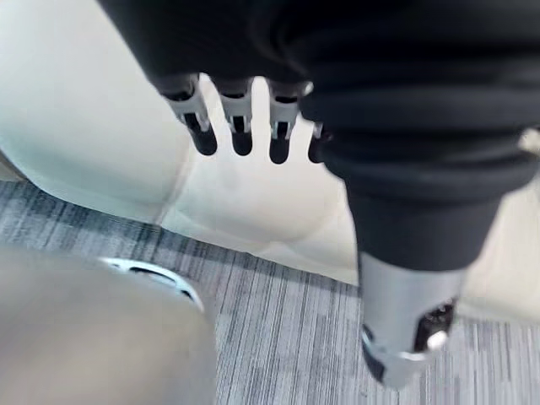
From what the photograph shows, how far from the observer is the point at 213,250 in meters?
0.603

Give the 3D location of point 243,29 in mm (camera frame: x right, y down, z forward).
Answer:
(-8, -44, 62)

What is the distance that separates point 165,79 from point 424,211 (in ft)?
0.308

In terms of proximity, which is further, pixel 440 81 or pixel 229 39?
pixel 229 39

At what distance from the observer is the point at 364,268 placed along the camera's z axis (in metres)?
0.066

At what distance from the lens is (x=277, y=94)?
0.126 metres

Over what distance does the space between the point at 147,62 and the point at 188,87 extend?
30mm

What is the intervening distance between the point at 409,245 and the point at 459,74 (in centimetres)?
3.2

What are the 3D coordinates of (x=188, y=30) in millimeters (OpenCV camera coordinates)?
(-23, -47, 66)

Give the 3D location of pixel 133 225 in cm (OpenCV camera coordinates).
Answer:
(-30.7, 3.2, 54.6)

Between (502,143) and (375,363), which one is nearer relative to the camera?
(502,143)

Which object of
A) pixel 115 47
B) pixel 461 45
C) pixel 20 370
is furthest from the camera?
pixel 115 47

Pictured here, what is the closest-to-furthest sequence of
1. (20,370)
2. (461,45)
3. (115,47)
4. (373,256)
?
(461,45) < (373,256) < (20,370) < (115,47)

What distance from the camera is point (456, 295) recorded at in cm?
6.2

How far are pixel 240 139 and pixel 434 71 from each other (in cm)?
14.6

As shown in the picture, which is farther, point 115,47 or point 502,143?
point 115,47

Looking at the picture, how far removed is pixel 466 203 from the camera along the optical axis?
47mm

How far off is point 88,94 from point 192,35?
20.9 centimetres

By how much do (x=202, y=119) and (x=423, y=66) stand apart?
0.405 ft

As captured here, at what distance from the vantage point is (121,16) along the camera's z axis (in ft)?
0.202

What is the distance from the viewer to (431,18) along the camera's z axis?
0.040m

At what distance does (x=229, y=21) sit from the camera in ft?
0.199

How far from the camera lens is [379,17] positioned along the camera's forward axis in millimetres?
44
